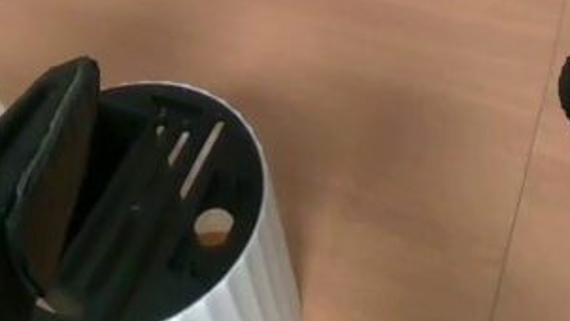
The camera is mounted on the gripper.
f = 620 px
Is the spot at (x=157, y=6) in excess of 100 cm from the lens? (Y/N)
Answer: N.
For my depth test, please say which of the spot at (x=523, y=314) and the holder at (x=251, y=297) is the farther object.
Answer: The spot at (x=523, y=314).
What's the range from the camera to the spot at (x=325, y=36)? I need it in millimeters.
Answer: ~669 mm.
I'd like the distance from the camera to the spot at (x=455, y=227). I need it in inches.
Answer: ~20.3 in.
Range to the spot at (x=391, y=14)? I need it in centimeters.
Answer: ~66.4 cm.
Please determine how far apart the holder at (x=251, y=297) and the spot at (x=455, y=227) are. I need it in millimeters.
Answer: ~246 mm.
